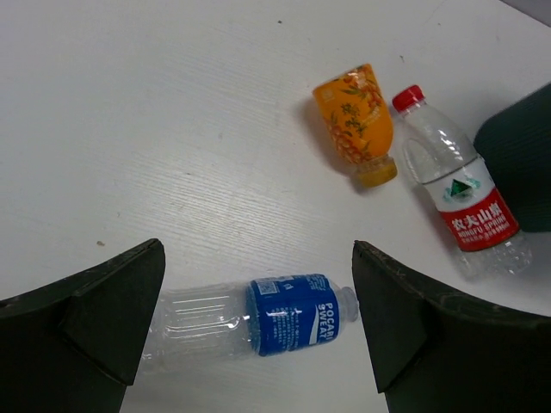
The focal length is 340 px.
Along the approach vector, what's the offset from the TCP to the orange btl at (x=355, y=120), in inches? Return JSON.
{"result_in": 7.3}
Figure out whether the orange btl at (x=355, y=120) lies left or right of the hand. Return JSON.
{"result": "right"}
